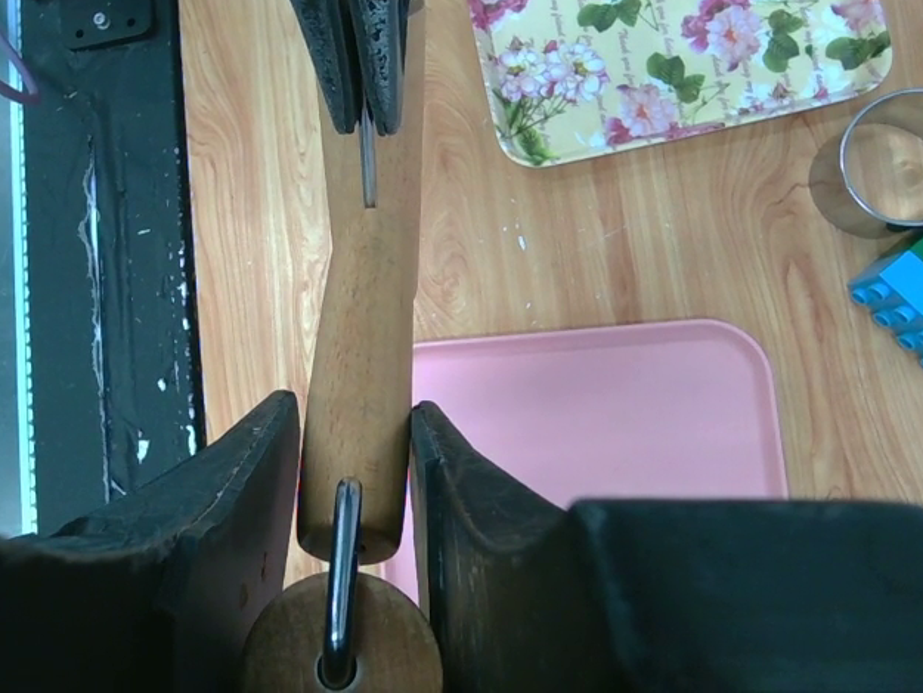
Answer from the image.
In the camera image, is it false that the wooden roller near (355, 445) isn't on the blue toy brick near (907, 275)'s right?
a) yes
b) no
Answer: b
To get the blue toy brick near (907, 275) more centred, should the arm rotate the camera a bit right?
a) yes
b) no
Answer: a
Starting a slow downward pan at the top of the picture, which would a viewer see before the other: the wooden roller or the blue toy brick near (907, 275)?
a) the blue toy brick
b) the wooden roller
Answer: a
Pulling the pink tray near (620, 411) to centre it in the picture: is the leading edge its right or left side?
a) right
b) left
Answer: b
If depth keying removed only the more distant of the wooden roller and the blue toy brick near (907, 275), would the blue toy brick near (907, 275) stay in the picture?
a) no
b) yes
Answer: a
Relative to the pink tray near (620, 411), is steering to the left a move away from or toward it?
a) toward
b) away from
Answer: b
